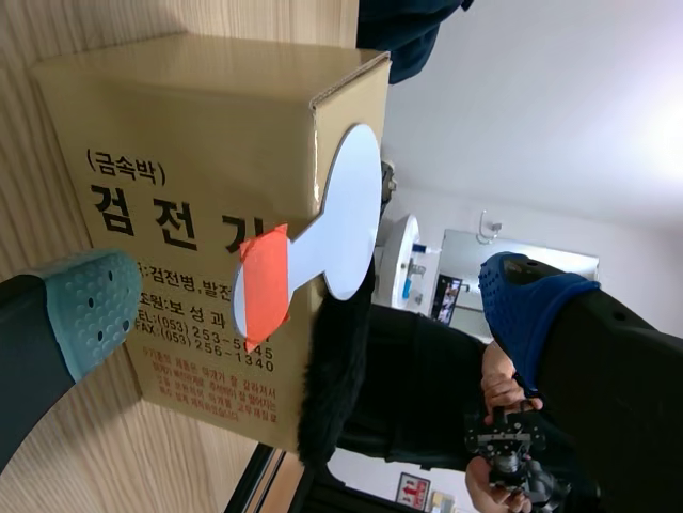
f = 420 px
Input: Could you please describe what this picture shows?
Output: A gripper with teal and blue fingertips is open in front of a cardboard box with Korean writing, next to a flat white paddle-shaped piece with orange-red tape on it, while a person in dark clothes holds a device in the background.
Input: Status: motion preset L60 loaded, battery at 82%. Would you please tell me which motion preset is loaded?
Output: The loaded motion preset is L60.
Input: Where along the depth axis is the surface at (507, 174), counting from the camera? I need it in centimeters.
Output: 207 cm
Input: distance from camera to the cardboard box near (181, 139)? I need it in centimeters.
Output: 13 cm
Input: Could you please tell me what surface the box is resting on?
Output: A light wood-grain surface.
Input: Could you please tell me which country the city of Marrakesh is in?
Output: Morocco.
